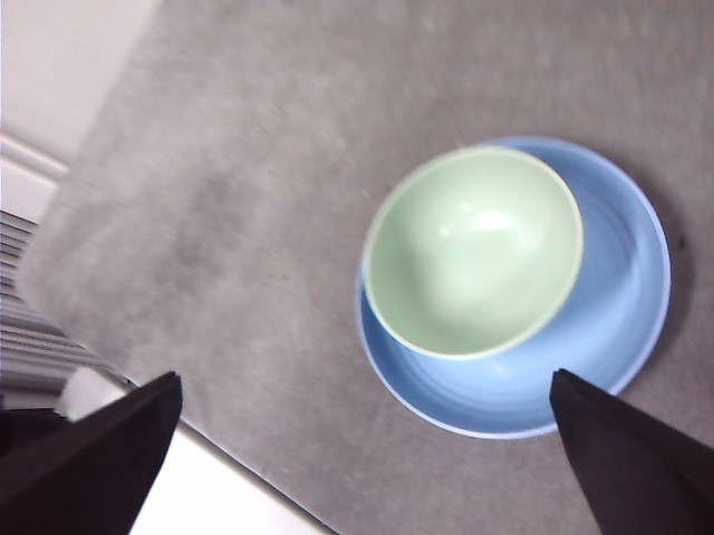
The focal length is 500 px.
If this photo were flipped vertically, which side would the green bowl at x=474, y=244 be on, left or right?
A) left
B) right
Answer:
B
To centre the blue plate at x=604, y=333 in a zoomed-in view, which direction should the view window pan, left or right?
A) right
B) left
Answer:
A
